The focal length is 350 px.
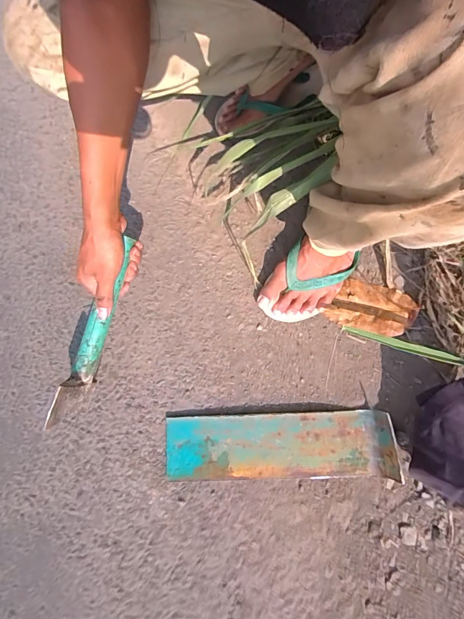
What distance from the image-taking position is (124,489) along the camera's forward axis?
0.526 meters

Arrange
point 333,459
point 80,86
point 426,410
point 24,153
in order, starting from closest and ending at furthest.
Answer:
1. point 80,86
2. point 426,410
3. point 333,459
4. point 24,153

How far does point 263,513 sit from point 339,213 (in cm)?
42.8

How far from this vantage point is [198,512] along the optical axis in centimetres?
51.7

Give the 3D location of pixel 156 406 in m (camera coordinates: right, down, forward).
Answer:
(-0.119, 0.151, 0.552)

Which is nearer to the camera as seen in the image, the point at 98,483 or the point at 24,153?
the point at 98,483

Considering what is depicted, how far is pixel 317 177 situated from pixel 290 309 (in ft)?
0.702

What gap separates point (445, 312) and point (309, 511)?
0.363 m

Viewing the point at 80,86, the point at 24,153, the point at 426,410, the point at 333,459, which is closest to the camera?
the point at 80,86

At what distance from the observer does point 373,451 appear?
532mm

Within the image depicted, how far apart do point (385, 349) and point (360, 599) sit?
33.9 centimetres

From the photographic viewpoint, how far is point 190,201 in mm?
653

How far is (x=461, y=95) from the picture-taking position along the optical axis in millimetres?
148

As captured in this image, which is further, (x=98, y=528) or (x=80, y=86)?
(x=98, y=528)

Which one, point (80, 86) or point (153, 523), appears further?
point (153, 523)

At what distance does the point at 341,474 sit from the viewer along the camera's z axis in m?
0.531

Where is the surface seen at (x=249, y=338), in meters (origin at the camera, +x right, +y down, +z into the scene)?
(0.028, 0.047, 0.582)

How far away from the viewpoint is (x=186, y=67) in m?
0.445

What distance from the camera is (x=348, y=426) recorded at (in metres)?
0.540

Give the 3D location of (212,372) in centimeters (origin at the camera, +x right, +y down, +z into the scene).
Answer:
(-3.2, 9.9, 56.6)

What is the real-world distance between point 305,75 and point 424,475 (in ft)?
2.183

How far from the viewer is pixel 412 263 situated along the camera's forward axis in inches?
22.71

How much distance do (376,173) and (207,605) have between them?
1.849 feet
